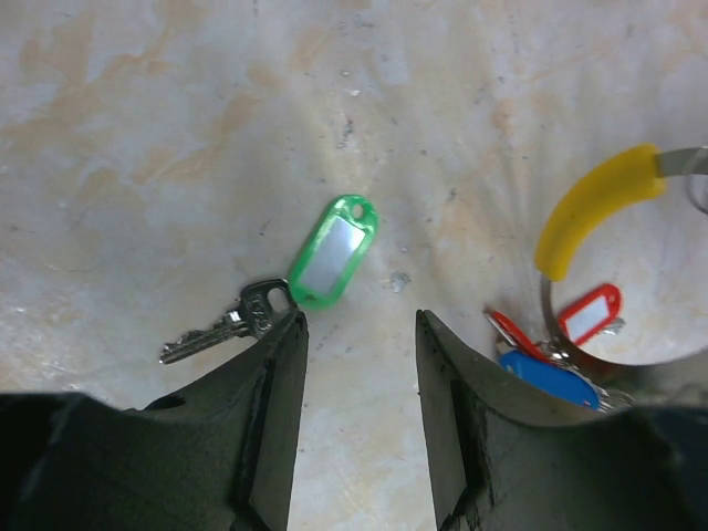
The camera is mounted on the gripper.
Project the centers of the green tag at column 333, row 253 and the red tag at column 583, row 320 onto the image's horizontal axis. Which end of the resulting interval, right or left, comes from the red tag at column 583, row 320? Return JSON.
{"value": "right"}
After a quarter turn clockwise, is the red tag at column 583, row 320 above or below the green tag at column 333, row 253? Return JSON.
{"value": "below"}
